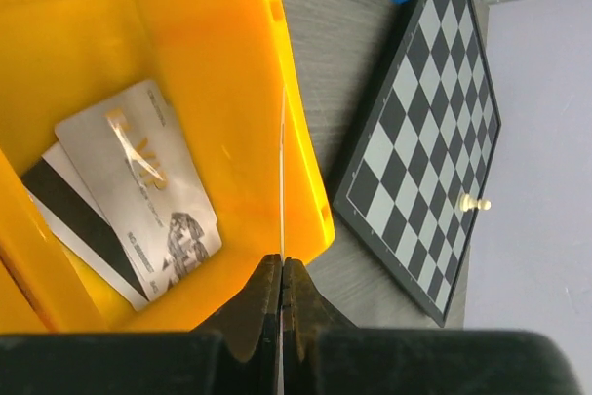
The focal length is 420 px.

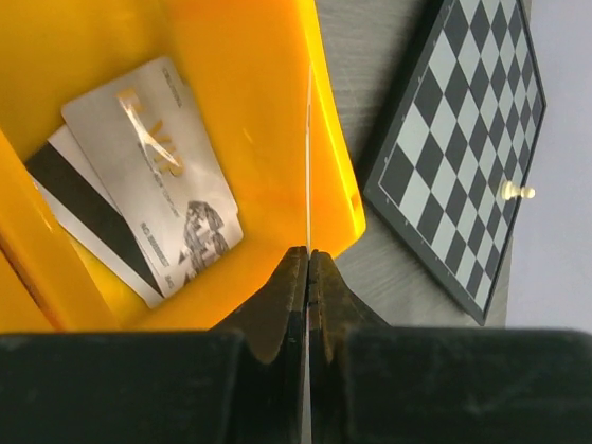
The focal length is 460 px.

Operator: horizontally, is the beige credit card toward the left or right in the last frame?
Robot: Left
